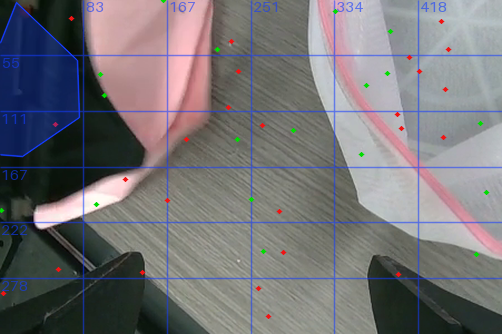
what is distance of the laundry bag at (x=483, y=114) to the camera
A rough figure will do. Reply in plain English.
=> The distance between the lens and the laundry bag at (x=483, y=114) is 231 mm.
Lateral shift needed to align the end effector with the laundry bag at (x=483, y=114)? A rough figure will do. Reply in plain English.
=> The off-center distance of the laundry bag at (x=483, y=114) from the gripper centerline is 121 mm right.
